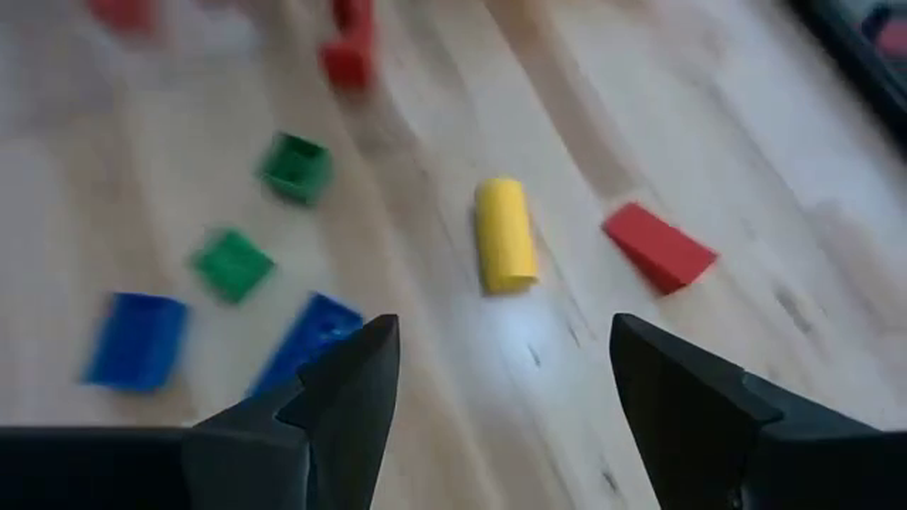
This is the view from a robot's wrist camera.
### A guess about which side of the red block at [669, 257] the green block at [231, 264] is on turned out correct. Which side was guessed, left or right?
Left.

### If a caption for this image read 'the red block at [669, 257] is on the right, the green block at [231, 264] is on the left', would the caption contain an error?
No.

